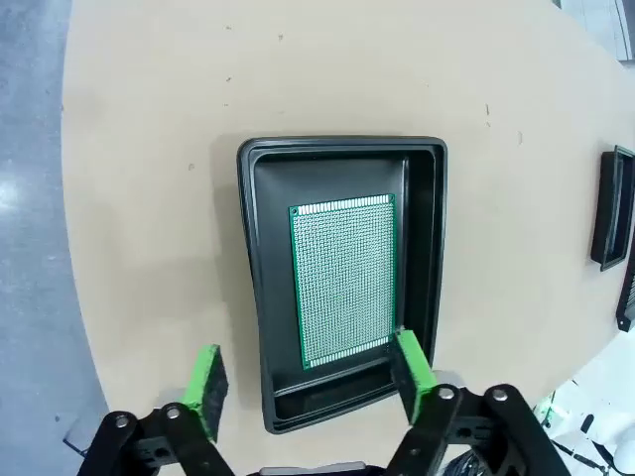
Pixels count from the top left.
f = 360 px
### Depth estimate for pixel [384, 49], please. No need to be exact.
Along the camera's viewing axis, pixel [384, 49] is 22 cm out.

### Depth estimate for the green BCB @ [345, 280], please. No need to be exact.
Along the camera's viewing axis, the green BCB @ [345, 280] is 24 cm out.

### Depth estimate for pixel [614, 326], please. No need to be exact.
Along the camera's viewing axis, pixel [614, 326] is 60 cm out.

### Depth estimate for pixel [421, 442], please. No need to be exact.
Along the camera's viewing axis, pixel [421, 442] is 8 cm out.

### Depth estimate for pixel [380, 191], please. No need to be exact.
Along the camera's viewing axis, pixel [380, 191] is 24 cm out.

